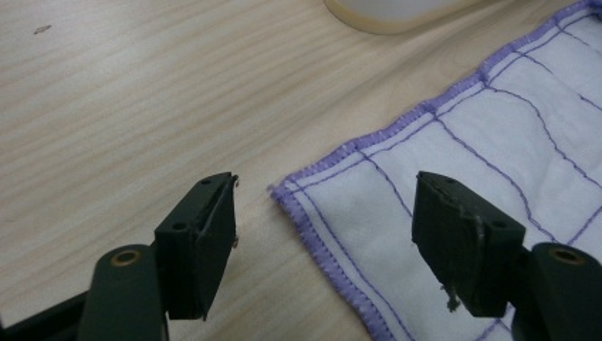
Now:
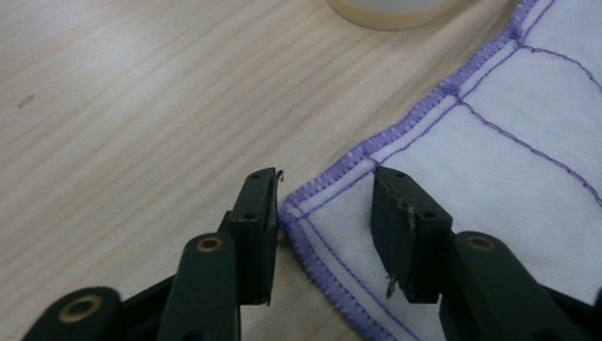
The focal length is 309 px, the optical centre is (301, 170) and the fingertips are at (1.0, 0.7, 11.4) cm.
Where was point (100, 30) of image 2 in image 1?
out of view
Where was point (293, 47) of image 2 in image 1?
[290, 31]
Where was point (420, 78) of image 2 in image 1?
[389, 73]
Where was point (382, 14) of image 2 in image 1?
[366, 17]
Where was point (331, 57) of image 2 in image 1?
[320, 44]
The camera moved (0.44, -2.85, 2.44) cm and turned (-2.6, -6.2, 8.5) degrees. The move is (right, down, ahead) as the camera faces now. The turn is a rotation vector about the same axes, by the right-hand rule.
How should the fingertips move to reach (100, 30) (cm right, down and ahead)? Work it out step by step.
In image 1: out of view, so can't triangulate
Estimated depth ≈ 16.4 cm
Right of the camera = (x − centre x) × depth / focal length = (100 − 301) × 16.4 / 309 = -10.7 cm
Down from the camera = (y − centre y) × depth / focal length = (30 − 170) × 16.4 / 309 = -7.4 cm
From the fingertips = (right, down, depth) − fingertips = (-10.7, -7.4, 16.4) − (1.0, 0.7, 11.4) = (-11.7, -8.1, 5.0) cm
Is that point where the fingertips would close? no
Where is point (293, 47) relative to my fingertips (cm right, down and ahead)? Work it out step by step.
In image 1: (290, 31)
Lens distortion: small
Without the rotation = (290, 31) rotated by (2.6, 6.2, -8.5) degrees = (302, 15)
Disparity in y = 15 − 47 = -32 px
Pixels from centre = 15 − 170 = -155 px
Depth = (focal length × move down − pixels from centre × move ahead) / disparity = (309 × (-2.85) − (-155) × 2.44) / (-32) = (-880.65 − (-378.2)) / (-32) = -502.45 / (-32) = 15.7 cm
Right of the camera = (x − centre x) × depth / focal length = (293 − 301) × 15.7 / 309 = -0.4 cm
Down from the camera = (y − centre y) × depth / focal length = (47 − 170) × 15.7 / 309 = -6.2 cm
From the fingertips = (right, down, depth) − fingertips = (-0.4, -6.2, 15.7) − (1.0, 0.7, 11.4) = (-1.4, -6.9, 4.3) cm
Is that point where the fingertips would close? no
